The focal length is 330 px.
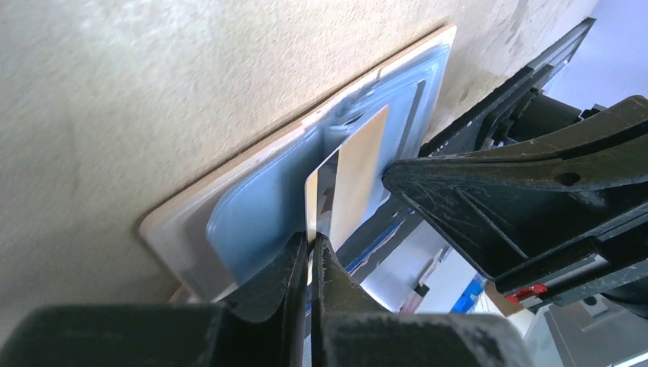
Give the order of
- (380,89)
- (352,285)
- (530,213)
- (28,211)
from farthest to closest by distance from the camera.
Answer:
1. (530,213)
2. (380,89)
3. (352,285)
4. (28,211)

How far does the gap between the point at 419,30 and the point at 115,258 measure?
143 mm

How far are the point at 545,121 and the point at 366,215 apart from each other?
0.28 m

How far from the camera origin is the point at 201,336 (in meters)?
0.03

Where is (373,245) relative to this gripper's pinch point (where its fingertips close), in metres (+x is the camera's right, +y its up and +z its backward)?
(0.043, -0.022, -0.114)

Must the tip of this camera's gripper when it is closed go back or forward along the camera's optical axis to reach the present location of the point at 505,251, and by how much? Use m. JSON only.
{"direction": "forward", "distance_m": 0.023}

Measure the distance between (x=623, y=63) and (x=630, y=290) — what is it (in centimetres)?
56.2

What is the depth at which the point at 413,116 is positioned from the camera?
16.8 centimetres

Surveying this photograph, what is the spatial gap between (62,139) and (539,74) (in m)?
0.48

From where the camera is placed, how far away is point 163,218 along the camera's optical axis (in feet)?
0.29

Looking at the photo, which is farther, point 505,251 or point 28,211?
point 505,251

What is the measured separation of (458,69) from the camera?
0.680ft

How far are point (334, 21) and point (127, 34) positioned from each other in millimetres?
60

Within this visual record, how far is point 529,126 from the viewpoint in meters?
0.37

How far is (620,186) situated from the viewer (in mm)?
136

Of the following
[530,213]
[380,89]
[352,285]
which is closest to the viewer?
[352,285]

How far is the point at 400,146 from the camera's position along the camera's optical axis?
17.9cm

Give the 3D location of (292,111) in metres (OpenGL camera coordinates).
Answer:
(-0.012, 0.025, -0.110)

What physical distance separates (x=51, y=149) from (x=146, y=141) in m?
0.02

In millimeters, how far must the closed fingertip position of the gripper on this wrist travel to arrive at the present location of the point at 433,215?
72

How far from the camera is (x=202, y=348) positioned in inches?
1.18

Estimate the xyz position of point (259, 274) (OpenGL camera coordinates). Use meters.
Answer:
(-0.020, -0.025, -0.093)

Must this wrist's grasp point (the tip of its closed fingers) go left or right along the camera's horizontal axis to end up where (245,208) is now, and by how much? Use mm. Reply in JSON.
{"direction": "left", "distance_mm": 20}

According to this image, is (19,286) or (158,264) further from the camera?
(158,264)

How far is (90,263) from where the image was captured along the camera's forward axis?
0.08m

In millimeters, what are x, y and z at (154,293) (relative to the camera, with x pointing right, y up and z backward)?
(-58, -36, -109)

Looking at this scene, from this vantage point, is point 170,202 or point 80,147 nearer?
point 80,147
